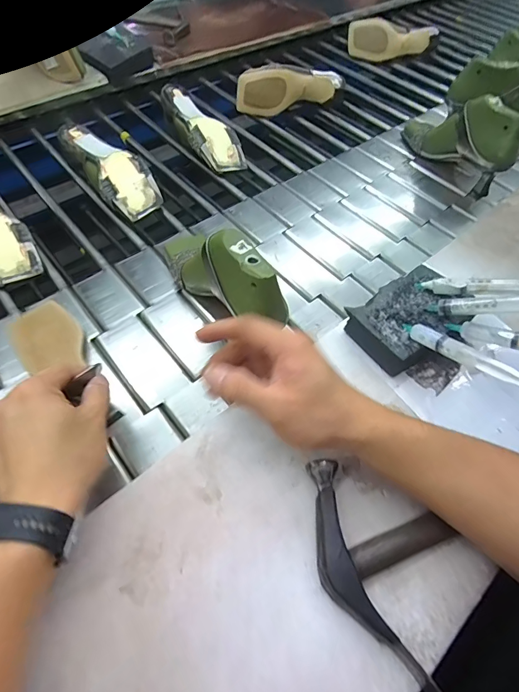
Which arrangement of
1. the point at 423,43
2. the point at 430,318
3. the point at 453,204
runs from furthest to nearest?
the point at 423,43
the point at 453,204
the point at 430,318

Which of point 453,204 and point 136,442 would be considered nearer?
point 136,442

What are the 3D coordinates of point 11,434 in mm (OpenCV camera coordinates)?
(-173, 62, 275)

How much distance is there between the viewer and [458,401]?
39.9cm

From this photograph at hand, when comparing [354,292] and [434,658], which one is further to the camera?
[354,292]

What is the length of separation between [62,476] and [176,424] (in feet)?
0.55

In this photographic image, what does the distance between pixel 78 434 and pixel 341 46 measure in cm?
118.0

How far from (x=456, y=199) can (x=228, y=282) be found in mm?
487

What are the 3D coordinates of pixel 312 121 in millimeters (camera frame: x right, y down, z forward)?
(112, -474, 833)

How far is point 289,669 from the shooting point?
280 mm

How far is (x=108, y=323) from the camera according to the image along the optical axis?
1.641 ft

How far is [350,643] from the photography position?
0.29 metres

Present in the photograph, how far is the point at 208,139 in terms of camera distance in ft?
2.21

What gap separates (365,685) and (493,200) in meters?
0.72

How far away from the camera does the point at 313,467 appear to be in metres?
0.33

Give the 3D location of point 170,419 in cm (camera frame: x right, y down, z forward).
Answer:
(-9.7, 8.0, 43.3)

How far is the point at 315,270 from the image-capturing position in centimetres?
57.2

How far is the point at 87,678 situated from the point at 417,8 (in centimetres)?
169.7

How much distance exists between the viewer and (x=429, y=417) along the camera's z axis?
391mm

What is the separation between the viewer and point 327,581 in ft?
0.96

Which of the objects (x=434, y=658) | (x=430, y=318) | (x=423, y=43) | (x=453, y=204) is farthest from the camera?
(x=423, y=43)

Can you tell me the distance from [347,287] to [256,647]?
0.42m

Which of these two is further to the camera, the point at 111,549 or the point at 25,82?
the point at 25,82
